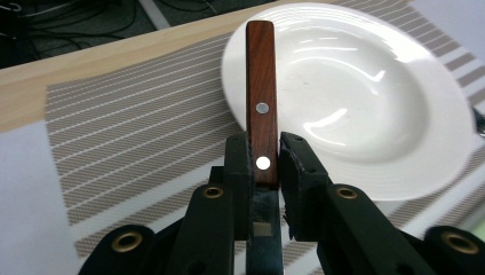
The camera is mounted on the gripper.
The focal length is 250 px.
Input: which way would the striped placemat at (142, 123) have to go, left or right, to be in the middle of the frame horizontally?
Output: right
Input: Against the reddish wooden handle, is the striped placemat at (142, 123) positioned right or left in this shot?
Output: left
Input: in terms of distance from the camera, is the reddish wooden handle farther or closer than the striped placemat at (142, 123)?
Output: closer
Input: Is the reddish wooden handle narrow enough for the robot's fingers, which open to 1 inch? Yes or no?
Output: yes
